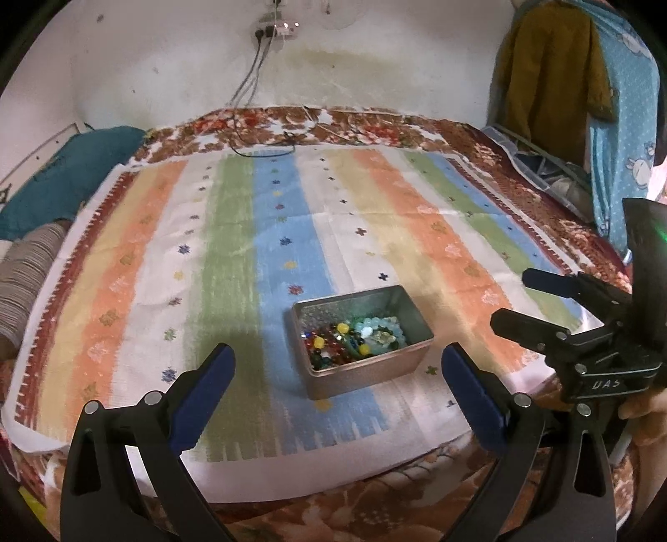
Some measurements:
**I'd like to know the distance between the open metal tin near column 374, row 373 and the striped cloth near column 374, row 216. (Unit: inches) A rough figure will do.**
14

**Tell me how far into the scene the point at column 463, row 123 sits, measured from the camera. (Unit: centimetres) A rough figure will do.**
106

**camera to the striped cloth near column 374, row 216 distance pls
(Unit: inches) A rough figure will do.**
21

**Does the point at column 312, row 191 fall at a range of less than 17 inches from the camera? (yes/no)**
No.

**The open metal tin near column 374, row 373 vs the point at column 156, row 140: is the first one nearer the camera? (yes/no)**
Yes.

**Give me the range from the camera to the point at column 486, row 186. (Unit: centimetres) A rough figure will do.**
81

